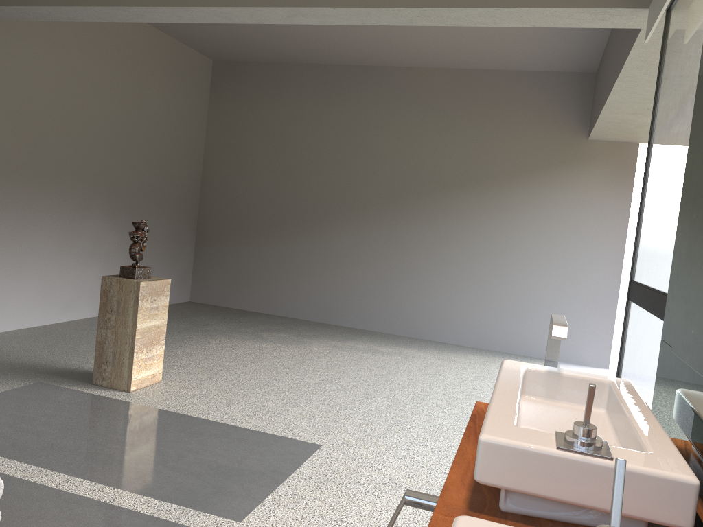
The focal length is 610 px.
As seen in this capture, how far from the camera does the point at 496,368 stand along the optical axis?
5.70 m

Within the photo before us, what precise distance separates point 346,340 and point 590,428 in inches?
207

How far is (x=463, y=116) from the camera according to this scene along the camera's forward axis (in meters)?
6.62

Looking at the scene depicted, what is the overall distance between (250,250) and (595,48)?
4.31 meters

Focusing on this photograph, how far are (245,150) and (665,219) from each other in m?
5.07

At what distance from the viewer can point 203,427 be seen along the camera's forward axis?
3.34 meters

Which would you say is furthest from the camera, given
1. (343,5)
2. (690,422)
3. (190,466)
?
(343,5)

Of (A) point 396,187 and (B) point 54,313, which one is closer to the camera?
(B) point 54,313

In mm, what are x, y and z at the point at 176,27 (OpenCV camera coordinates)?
(-1793, -2365, 6249)

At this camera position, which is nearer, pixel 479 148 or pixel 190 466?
pixel 190 466

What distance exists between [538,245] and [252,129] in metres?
3.60

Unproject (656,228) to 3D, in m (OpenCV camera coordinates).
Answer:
(1.84, -0.18, 3.67)

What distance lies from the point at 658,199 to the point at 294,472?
268 cm

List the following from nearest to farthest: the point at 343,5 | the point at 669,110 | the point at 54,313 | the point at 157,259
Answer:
the point at 343,5 < the point at 54,313 < the point at 669,110 < the point at 157,259

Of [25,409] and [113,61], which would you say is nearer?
[25,409]

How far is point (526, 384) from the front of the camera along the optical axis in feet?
5.58

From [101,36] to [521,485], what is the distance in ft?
19.1

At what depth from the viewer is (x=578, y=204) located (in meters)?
6.29

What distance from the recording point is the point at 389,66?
22.5 ft

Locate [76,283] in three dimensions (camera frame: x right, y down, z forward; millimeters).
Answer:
(-2585, 248, 5723)

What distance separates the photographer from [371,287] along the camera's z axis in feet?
22.8

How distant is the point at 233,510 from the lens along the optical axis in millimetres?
2445

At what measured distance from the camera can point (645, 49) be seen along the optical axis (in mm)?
3314
